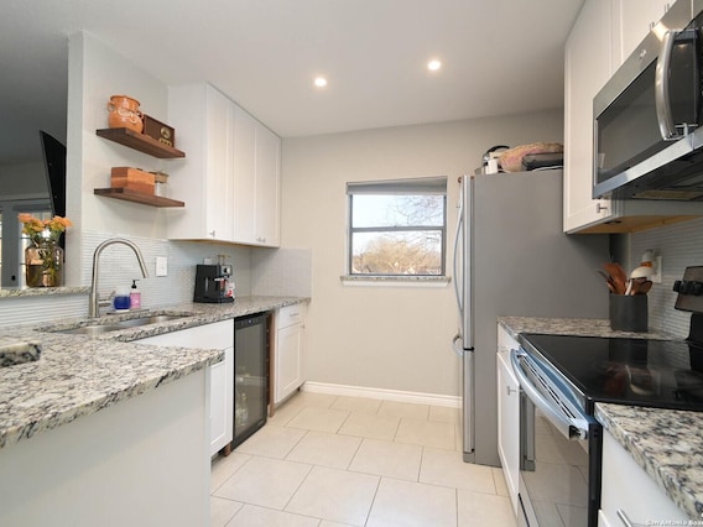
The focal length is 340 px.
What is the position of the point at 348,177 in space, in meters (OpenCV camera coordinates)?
(-0.03, -0.81, 3.20)

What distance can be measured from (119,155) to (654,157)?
258 cm

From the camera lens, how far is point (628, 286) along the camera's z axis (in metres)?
1.54

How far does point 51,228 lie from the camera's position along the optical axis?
5.86 feet

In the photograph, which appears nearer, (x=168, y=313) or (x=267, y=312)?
(x=168, y=313)

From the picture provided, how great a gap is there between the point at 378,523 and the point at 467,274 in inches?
53.3

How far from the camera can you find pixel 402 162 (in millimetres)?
3065

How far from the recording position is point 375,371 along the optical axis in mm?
3088

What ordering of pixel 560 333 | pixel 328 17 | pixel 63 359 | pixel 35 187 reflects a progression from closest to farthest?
pixel 63 359
pixel 560 333
pixel 328 17
pixel 35 187

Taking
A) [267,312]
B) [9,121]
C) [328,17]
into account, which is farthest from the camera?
[9,121]

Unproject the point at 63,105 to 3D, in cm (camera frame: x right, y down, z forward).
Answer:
(-241, -132, 290)

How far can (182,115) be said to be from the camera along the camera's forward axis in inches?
96.5

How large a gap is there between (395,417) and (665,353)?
76.0 inches

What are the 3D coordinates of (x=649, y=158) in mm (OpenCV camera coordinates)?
(816, -286, 919)

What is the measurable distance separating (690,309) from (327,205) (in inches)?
103

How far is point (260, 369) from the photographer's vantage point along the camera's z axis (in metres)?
2.54

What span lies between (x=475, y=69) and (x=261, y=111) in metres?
1.68

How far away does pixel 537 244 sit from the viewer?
1.95 meters

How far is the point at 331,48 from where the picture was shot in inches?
79.3

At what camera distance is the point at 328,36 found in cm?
191

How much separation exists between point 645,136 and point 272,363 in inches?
99.4

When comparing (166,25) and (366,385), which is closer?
(166,25)

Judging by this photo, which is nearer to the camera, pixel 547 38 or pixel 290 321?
pixel 547 38
